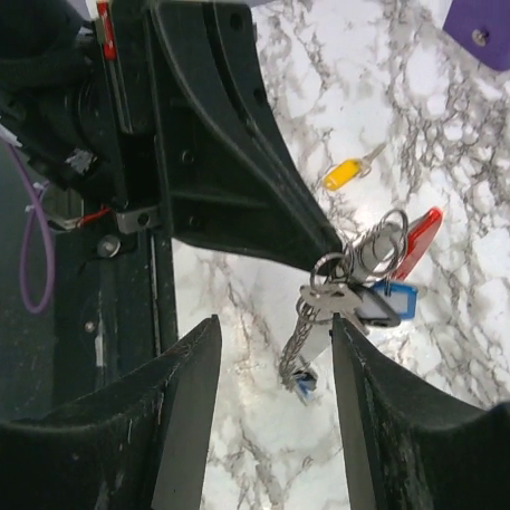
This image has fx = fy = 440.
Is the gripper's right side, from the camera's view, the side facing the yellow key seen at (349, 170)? Yes.
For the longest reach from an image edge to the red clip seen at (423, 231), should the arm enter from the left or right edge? Left.
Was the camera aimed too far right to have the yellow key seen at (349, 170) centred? No.
